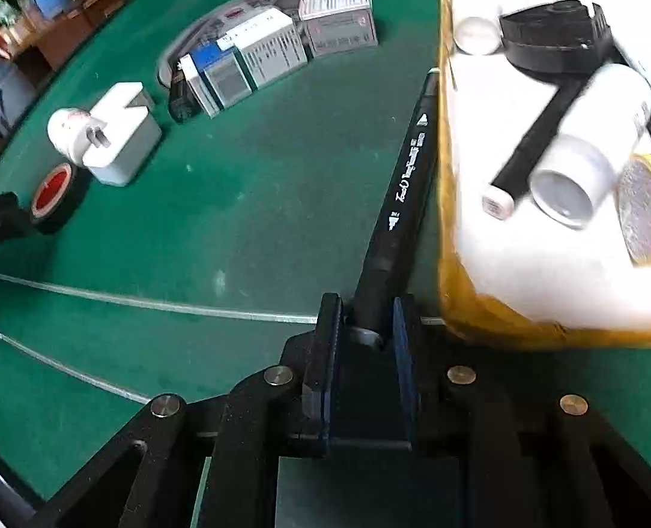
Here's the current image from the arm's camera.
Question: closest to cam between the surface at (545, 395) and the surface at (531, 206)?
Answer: surface at (545, 395)

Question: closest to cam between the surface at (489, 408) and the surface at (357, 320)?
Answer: surface at (489, 408)

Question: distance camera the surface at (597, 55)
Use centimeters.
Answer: 12.0

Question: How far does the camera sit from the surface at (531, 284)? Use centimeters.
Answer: 11.8

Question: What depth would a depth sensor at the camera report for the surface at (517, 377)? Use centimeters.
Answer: 11.1

